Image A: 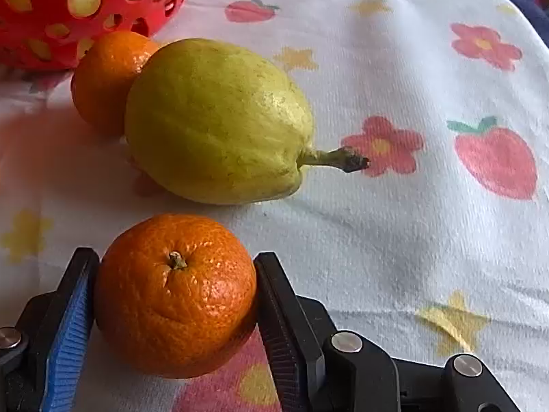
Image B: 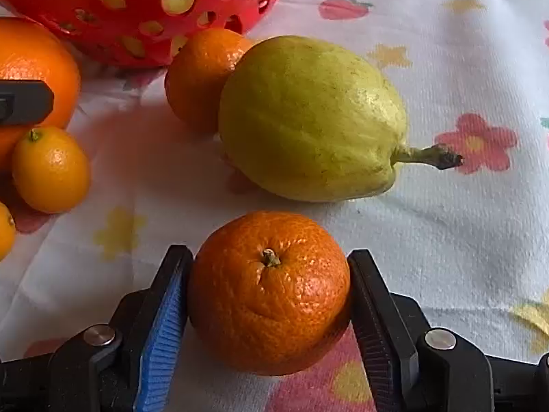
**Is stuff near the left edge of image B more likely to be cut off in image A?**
yes

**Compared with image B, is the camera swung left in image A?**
no

